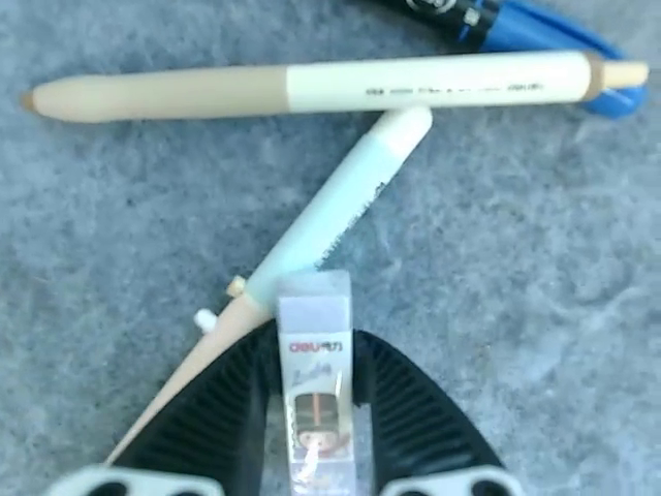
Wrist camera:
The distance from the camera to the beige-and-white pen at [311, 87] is 4.3 in.
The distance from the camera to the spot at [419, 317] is 5.2 in.
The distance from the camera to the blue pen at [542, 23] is 4.4 in.
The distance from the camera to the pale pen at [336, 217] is 4.7 in.
